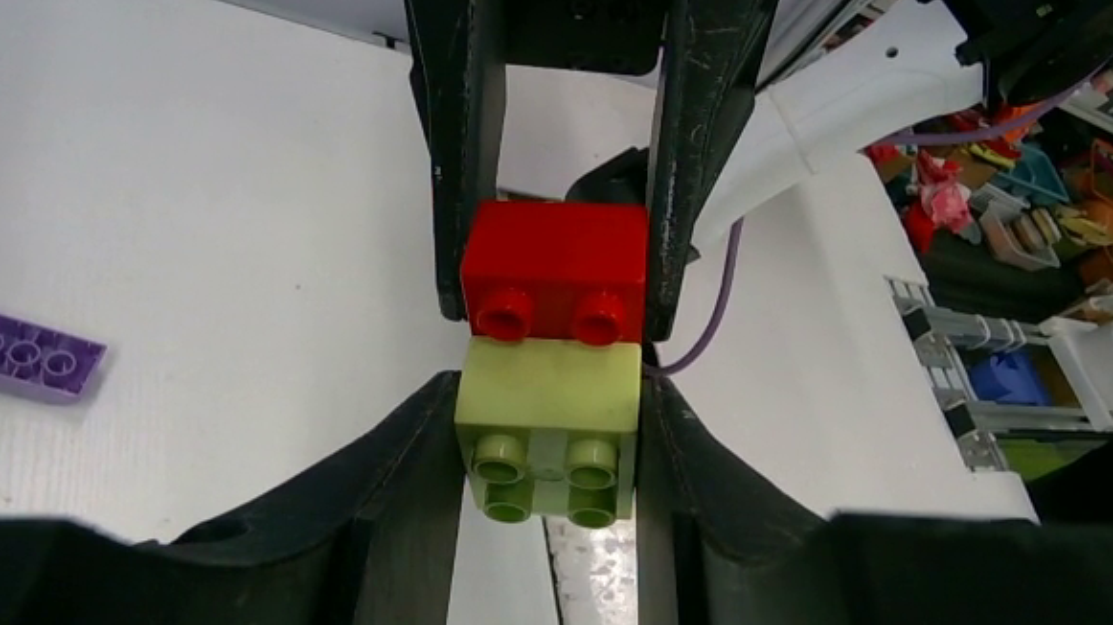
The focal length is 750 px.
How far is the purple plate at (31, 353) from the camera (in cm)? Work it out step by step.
Actual size ≈ 3.5 cm
Edges: (16, 394), (37, 324)
Size in the image = √((37 − 16)² + (394 − 324)²) = 73 px
Depth = focal length × actual size / size in the image = 750 × 3.5 / 73 = 36.0 cm
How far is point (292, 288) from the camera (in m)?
0.480
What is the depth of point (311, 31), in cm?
60.4
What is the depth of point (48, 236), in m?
0.418
